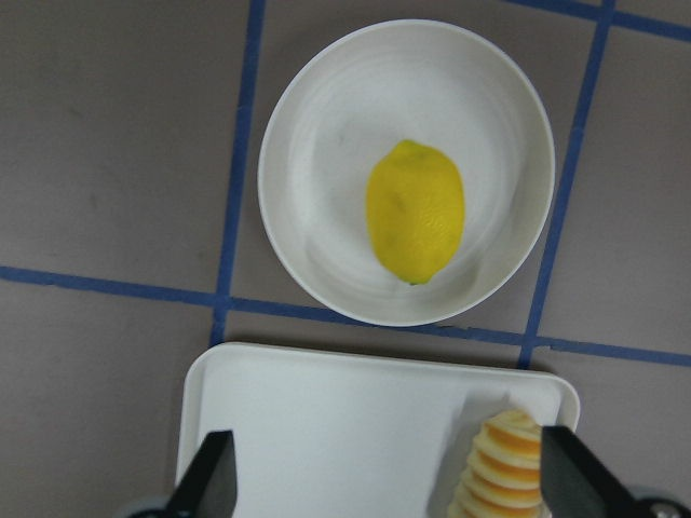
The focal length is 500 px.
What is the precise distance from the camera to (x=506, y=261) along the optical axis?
353 mm

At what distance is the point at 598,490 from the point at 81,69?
354 millimetres

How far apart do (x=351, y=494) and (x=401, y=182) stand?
26.2 cm

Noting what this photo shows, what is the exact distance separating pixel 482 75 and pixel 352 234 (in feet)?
0.454

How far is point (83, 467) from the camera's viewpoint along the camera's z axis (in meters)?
0.378

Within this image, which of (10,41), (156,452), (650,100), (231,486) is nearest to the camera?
(231,486)

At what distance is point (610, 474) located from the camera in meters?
0.118

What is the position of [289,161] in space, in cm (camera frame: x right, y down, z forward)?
(-4.2, -6.4, 33.6)

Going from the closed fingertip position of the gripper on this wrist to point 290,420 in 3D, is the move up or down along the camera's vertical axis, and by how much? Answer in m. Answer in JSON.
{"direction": "down", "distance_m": 0.067}

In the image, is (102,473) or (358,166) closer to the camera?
(358,166)

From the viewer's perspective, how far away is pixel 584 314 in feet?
1.279

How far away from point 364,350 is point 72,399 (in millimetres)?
218

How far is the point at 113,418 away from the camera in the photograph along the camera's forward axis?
0.372 metres

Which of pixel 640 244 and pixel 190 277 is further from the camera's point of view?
pixel 640 244

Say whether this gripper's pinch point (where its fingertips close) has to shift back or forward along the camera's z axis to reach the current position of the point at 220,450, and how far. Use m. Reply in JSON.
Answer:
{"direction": "back", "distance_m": 0.028}

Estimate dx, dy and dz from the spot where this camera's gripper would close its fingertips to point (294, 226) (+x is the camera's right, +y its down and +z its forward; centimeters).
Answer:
(-5.1, -8.0, 18.4)

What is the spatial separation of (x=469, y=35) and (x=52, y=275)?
1.059 ft

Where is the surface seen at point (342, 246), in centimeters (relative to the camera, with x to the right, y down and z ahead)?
(-0.7, -0.6, 35.6)

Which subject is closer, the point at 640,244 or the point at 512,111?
the point at 512,111

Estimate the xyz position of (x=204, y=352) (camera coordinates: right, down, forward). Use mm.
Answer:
(-109, 71, 368)

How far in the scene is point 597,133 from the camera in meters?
0.359

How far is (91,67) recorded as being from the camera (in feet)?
1.049

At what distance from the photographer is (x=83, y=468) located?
37.8 cm

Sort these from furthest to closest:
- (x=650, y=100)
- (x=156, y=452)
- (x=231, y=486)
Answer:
(x=156, y=452), (x=650, y=100), (x=231, y=486)

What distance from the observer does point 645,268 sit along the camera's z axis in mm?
386

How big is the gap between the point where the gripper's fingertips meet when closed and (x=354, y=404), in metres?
0.233

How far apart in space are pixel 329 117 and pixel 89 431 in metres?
0.292
